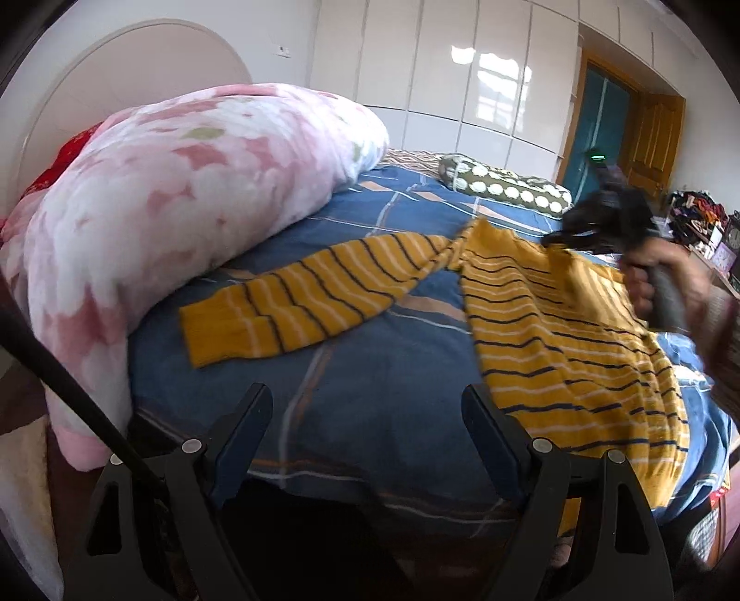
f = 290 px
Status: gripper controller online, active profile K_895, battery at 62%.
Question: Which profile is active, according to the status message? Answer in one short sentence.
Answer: The active profile is K_895.

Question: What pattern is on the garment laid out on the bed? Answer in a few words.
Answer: Horizontal stripes

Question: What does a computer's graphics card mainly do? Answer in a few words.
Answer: Renders images for display

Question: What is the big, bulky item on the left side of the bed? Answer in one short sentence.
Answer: It is a bundled-up quilt or blanket.

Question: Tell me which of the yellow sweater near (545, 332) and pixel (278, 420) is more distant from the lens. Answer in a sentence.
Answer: The yellow sweater near (545, 332) is the more distant one.

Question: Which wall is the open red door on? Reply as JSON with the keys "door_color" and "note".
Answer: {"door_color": "brown", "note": "The open door is brown wood, not red, and it is in the back right of the room."}

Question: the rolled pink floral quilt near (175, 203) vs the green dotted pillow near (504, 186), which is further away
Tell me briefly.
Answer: Looks like the green dotted pillow.

